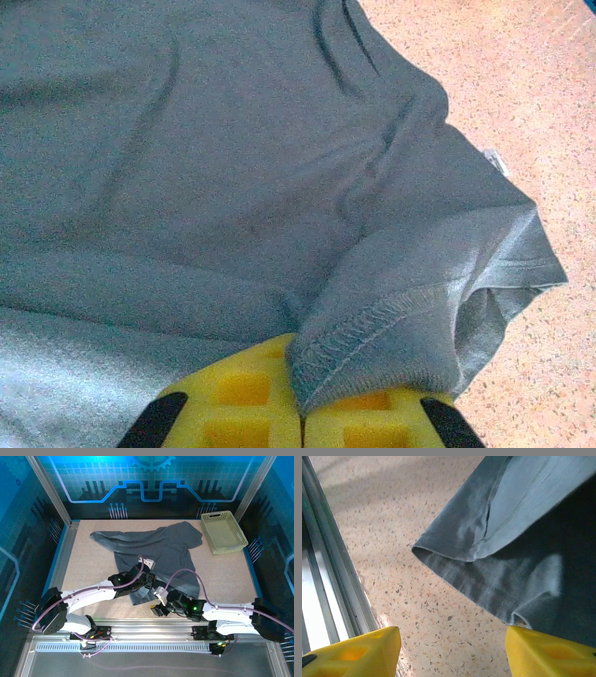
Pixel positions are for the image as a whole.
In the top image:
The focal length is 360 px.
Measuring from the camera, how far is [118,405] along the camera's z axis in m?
0.159

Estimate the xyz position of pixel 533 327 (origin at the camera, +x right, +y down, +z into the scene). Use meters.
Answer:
(0.181, 0.079, 0.275)

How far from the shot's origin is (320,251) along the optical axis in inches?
9.93

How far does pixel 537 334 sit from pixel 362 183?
0.175 m

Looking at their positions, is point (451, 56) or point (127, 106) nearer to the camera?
point (127, 106)

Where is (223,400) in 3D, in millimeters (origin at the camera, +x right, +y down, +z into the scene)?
(-14, 34, 69)

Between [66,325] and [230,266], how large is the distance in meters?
0.093

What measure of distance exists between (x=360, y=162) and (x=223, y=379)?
239 mm

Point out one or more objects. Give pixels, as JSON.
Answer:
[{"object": "t-shirt", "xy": [400, 318]}]

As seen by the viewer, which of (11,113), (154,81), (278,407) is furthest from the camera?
(154,81)

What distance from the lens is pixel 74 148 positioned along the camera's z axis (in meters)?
0.234

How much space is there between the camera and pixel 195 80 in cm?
27.5

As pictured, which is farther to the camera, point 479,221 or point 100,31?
point 100,31

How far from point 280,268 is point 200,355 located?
0.265ft

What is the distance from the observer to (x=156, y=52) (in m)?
0.274

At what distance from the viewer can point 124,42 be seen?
270 millimetres

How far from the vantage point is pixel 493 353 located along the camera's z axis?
9.86 inches

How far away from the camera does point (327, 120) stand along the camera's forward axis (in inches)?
11.55
